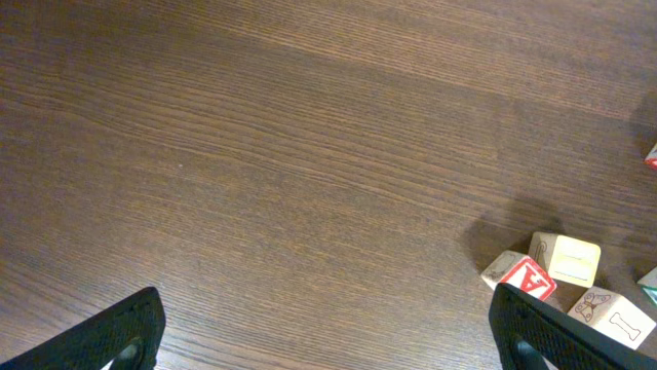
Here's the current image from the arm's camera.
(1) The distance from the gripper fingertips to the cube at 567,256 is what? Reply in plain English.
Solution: Approximately 21.4cm.
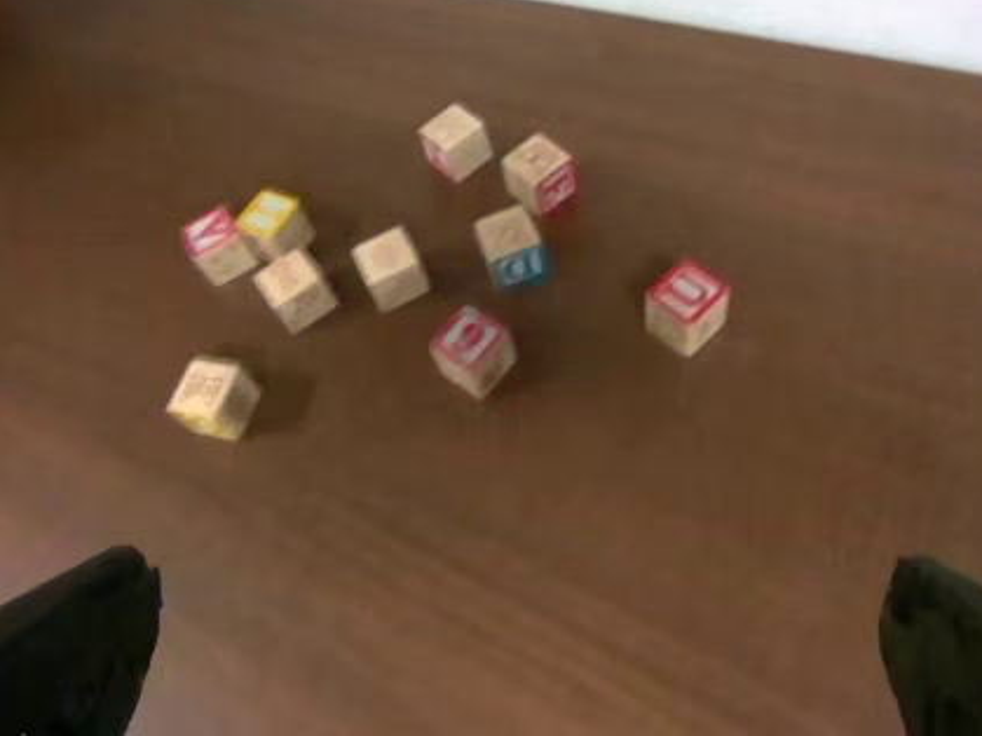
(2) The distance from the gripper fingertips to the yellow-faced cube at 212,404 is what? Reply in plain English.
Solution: Approximately 33.2cm.
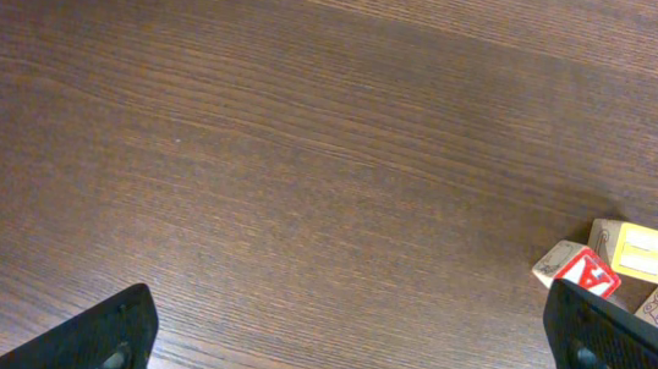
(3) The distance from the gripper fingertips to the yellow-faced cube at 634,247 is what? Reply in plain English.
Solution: Approximately 21.6cm.
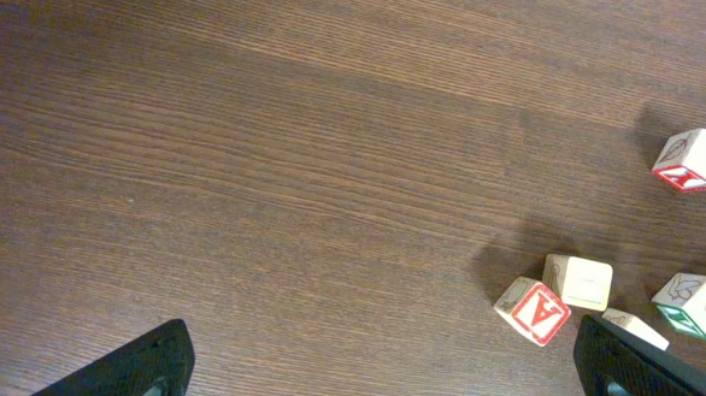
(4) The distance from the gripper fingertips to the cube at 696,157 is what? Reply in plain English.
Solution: Approximately 27.8cm.
